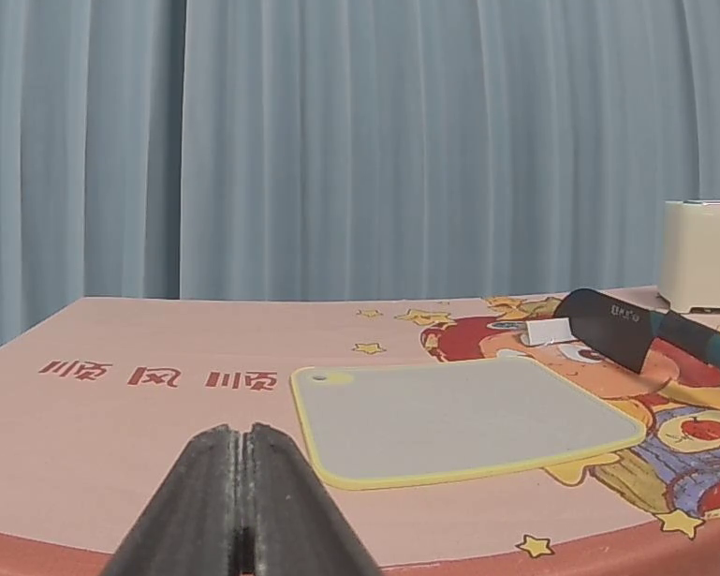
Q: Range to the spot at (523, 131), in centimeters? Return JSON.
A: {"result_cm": 128.0}
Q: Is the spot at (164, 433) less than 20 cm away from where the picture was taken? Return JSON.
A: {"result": false}
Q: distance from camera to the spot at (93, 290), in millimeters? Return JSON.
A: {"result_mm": 1116}
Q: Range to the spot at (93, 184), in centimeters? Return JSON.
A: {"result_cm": 106.4}
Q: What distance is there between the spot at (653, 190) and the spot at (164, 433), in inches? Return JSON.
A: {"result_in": 59.9}
